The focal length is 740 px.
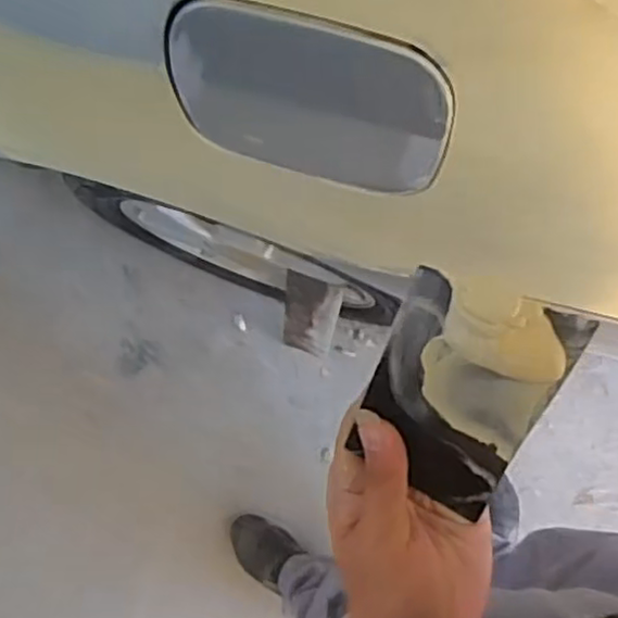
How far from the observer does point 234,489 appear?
4.518 ft

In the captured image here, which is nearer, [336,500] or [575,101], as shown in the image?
[336,500]

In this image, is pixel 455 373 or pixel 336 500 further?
pixel 336 500

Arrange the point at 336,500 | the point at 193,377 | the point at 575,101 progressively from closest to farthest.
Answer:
1. the point at 336,500
2. the point at 575,101
3. the point at 193,377

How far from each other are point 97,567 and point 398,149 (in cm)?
120.9

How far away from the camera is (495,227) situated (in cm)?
56.6

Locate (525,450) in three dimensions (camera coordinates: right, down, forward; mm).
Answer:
(382, 252, 1300)

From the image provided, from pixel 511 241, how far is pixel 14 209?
3.722 ft

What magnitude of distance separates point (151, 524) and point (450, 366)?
1219 millimetres

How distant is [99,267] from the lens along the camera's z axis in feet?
4.918

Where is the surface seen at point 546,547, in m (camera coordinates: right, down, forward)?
(0.290, 0.293, 0.893)

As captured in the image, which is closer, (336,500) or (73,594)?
(336,500)

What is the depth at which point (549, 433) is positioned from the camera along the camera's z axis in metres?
1.304

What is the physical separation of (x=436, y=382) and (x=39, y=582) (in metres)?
1.349

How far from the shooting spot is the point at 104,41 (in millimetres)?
488

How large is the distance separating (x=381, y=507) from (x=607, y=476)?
3.585 ft

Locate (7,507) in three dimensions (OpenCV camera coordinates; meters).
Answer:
(-0.597, 0.395, 1.446)

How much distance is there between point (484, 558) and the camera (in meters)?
0.361

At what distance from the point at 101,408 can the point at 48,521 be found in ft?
0.856

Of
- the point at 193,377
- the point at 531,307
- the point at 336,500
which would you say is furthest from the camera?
the point at 193,377

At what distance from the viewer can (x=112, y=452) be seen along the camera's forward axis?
4.621ft

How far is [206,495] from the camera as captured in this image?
1.388m

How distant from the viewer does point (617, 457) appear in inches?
50.93
